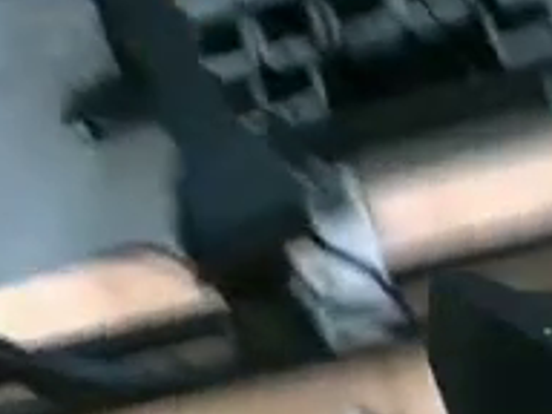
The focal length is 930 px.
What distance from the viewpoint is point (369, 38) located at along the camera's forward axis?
2266 millimetres

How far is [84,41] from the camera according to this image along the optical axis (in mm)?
2799

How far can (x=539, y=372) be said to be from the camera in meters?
0.093

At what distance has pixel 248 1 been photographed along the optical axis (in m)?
2.194

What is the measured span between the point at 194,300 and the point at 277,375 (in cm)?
10.5

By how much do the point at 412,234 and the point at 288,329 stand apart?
13.6cm

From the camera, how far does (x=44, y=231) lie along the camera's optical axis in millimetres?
2381

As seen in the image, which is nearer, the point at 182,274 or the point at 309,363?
the point at 309,363

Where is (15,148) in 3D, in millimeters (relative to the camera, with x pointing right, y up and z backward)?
(-809, 182, -2811)

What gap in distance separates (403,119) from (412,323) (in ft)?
5.605

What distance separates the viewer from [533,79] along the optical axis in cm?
230.3

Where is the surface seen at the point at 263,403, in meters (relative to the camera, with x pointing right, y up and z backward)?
(-0.012, -0.130, -0.640)

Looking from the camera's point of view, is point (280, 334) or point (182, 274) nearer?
point (280, 334)

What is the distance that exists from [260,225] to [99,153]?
6.900ft

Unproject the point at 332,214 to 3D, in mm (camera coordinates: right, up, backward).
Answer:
(39, -5, -746)

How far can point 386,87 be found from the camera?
232.9cm

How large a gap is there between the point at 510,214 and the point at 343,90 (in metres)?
1.628

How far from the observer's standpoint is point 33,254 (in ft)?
7.580

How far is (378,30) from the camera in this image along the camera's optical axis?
225.6 centimetres

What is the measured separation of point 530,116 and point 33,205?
4.159 ft
